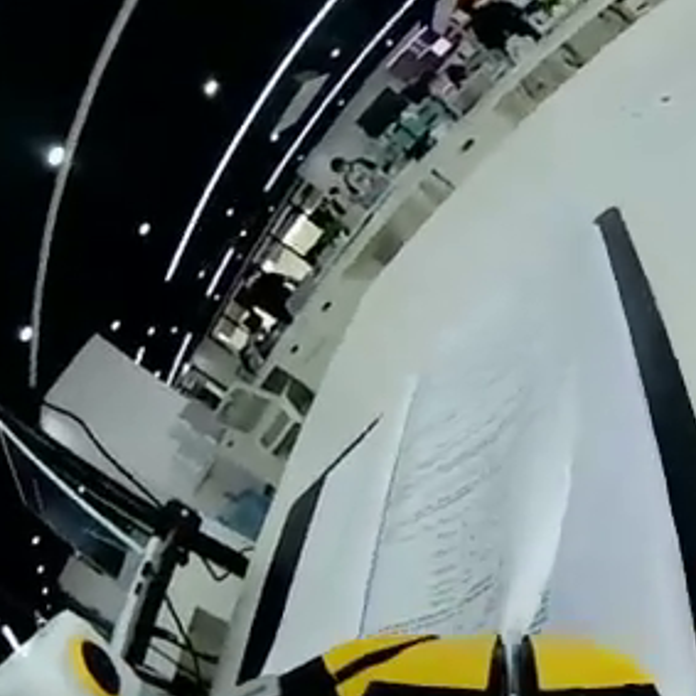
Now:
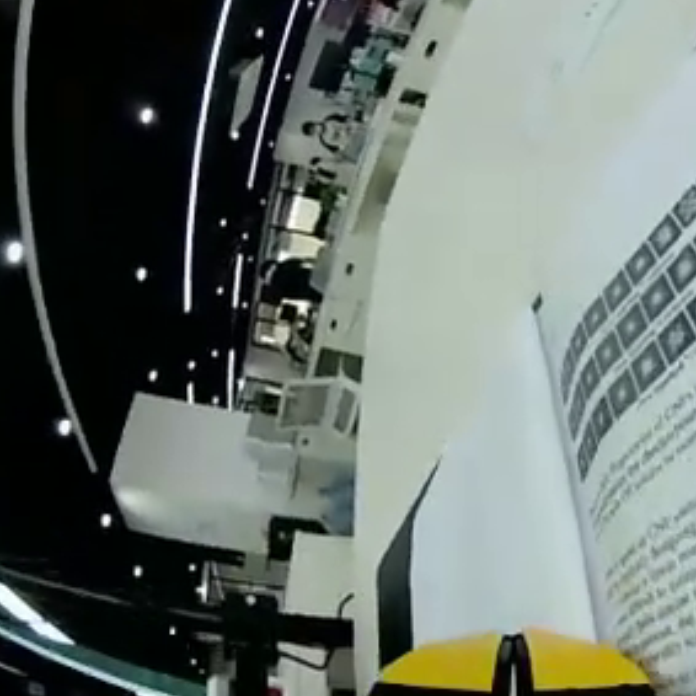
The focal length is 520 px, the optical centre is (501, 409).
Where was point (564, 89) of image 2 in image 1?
[481, 273]
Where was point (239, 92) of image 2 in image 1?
[295, 99]
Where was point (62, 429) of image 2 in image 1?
[23, 334]
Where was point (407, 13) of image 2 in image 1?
[464, 96]
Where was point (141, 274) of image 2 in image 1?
[144, 228]
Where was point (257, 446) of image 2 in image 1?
[184, 429]
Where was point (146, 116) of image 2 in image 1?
[210, 88]
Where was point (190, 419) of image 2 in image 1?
[132, 379]
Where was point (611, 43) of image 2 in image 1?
[505, 261]
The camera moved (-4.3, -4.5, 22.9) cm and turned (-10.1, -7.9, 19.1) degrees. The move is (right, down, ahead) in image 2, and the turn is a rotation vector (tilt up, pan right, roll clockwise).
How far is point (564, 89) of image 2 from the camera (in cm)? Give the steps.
Same point in image 1: (481, 273)
Lens distortion: too large to triangulate
Depth by eye: about 23.1 cm
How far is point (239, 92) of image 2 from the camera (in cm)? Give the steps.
Same point in image 1: (295, 99)
Lens distortion: too large to triangulate
Depth by eye: about 470.1 cm
